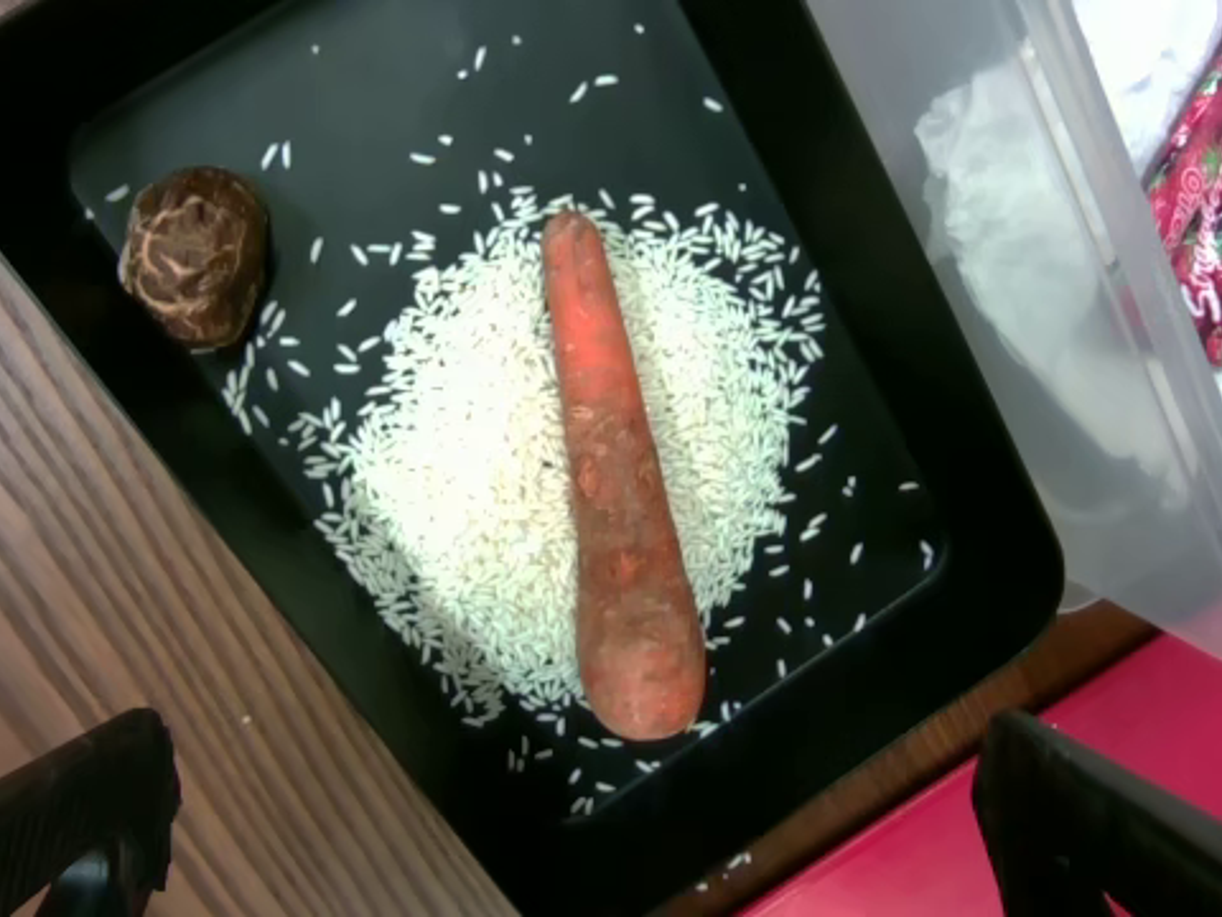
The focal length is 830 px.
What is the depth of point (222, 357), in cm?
22.3
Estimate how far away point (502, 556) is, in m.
0.24
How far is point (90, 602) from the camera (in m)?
0.23
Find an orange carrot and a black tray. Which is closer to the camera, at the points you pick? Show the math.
Orange carrot: at (640, 635), depth ≈ 22.2 cm
Black tray: at (47, 77), depth ≈ 18.5 cm
Compare the depths: 18.5 < 22.2
Answer: black tray
